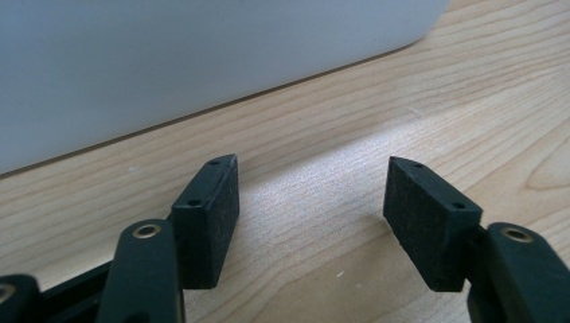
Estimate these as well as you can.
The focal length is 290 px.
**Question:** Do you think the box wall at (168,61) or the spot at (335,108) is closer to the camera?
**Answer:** The box wall at (168,61).

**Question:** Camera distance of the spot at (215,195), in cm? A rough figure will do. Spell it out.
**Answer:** Seven centimetres.

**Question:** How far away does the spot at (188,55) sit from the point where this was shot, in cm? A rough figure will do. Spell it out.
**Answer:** Ten centimetres.

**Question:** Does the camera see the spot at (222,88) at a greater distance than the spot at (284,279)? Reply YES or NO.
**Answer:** YES.

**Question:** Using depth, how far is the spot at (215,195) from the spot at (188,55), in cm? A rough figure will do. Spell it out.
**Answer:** Five centimetres.

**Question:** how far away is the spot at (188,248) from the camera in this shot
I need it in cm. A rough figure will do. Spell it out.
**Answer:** Seven centimetres.

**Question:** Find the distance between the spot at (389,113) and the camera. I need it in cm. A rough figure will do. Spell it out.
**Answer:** Fourteen centimetres.

